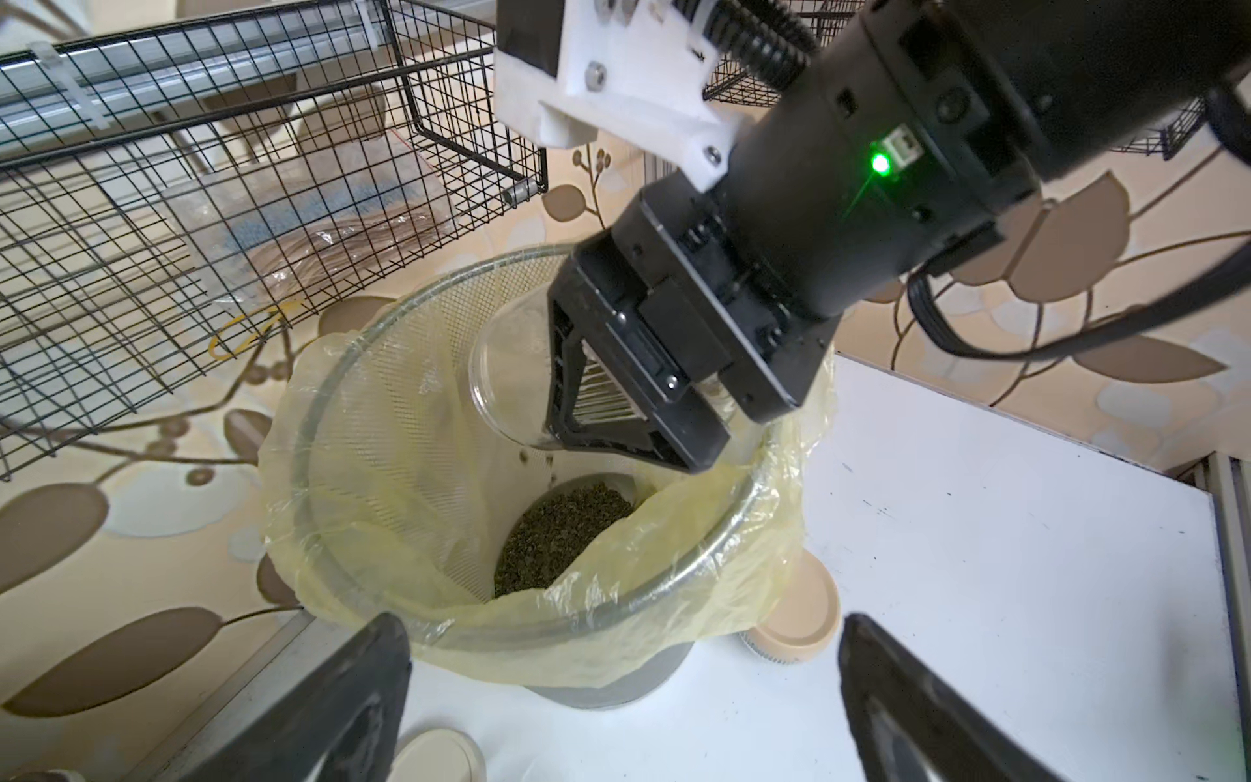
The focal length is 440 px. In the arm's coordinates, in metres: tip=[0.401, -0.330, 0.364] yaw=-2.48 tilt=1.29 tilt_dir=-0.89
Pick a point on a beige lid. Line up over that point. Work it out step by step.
Beige lid: pixel (792, 637)
Where the gripper would land: below the image
Offset right in the image ≈ 0.108 m
Offset up in the image ≈ 0.085 m
Image right, in the arm's axes = (cos(yaw), sin(yaw)) = (cos(-2.48), sin(-2.48)) = (-0.789, -0.614)
Image up, in the arm's axes = (-sin(yaw), cos(yaw)) = (0.614, -0.789)
Move = offset right * image right + offset up * image up = 0.108 * (-0.789, -0.614) + 0.085 * (0.614, -0.789) = (-0.033, -0.133) m
New position = tip + move = (0.401, -0.330) + (-0.033, -0.133) = (0.368, -0.463) m
Distance to move = sqrt((-0.033)^2 + (-0.133)^2) = 0.137 m
Already lined up (within 0.02 m)? 0.137 >= 0.02, so no
